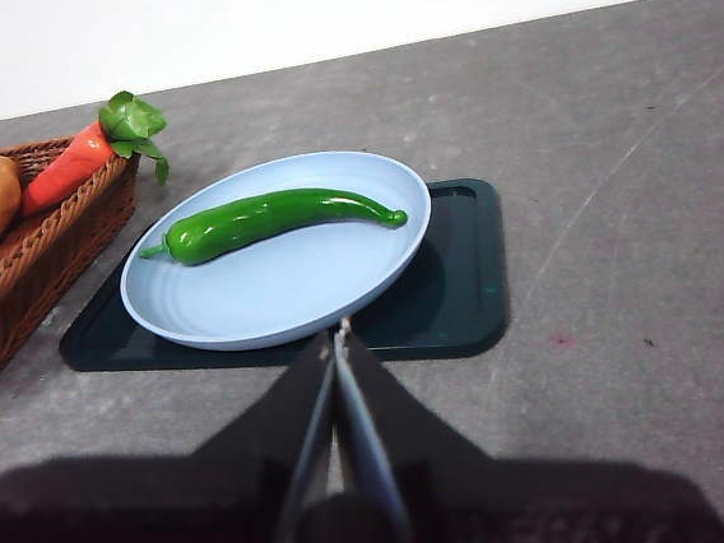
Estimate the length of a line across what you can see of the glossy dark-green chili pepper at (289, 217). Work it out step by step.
True span ≈ 14.4 cm
Edge pixels: (163, 241), (376, 202)
Span in pixels = √((376 - 163)² + (241 - 202)²) = 217 px
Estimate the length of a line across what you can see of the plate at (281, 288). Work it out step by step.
True span ≈ 18.9 cm
Edge pixels: (130, 313), (427, 190)
Span in pixels = √((427 - 130)² + (313 - 190)²) = 321 px
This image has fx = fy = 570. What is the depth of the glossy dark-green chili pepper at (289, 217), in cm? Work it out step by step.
Distance from the camera = focal length × true span / span in pixels = 570 × 14.4 / 217 = 37.8 cm
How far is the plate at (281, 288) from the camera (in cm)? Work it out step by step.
Distance from the camera = focal length × true span / span in pixels = 570 × 18.9 / 321 = 33.6 cm
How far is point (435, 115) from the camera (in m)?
0.519
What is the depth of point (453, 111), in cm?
51.8
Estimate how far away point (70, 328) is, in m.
0.369
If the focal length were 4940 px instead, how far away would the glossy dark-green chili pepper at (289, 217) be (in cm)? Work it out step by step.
Distance from the camera = focal length × true span / span in pixels = 4940 × 14.4 / 217 = 327.8 cm
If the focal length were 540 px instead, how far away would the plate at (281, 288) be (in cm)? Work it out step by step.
Distance from the camera = focal length × true span / span in pixels = 540 × 18.9 / 321 = 31.8 cm
